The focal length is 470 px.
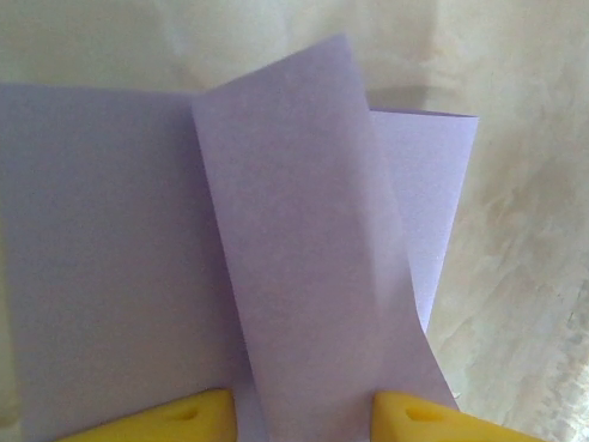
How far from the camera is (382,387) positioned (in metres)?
0.09

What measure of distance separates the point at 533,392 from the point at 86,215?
237 mm

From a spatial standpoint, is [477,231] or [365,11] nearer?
[365,11]

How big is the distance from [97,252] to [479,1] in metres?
0.10

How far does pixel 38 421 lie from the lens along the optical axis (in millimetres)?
68

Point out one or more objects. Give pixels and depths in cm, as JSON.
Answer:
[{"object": "mottled beige counter", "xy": [545, 250], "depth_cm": 18.2}]

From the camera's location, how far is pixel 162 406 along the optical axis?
81 mm

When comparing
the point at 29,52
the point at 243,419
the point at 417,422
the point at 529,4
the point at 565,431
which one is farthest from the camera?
the point at 565,431

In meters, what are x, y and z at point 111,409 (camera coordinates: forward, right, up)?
(0.075, -0.030, -0.031)

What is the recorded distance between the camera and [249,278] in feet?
0.24

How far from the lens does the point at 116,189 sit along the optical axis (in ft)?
0.22

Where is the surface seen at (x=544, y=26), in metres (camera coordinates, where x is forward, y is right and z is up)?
(0.132, 0.070, 0.054)

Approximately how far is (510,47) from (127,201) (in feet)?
0.35

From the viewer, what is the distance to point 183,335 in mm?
81

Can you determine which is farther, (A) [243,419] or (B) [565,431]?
(B) [565,431]

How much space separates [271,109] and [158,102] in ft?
0.05

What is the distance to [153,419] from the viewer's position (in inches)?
2.99

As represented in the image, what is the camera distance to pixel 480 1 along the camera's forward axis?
0.360 ft
